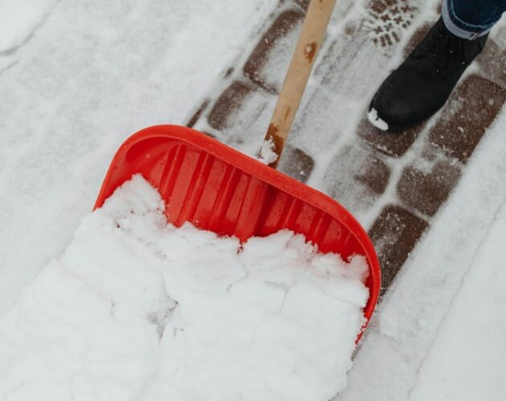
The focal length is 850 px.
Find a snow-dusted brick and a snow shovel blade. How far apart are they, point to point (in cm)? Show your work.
Snow-dusted brick: pixel (395, 240), depth ~ 138.6 cm
Snow shovel blade: pixel (237, 195), depth ~ 125.3 cm
Difference across the image ~ 26.5 cm
Depth difference = 138.6 - 125.3 = 13.3 cm
Straight-line distance = sqrt(difference across the image**2 + depth difference**2) = sqrt(26.5**2 + 13.3**2) = 29.7 cm
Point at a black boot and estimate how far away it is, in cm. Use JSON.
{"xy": [424, 78], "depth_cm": 142.2}
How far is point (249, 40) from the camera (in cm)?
146.3
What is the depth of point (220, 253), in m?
1.247
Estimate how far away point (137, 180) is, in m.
1.270
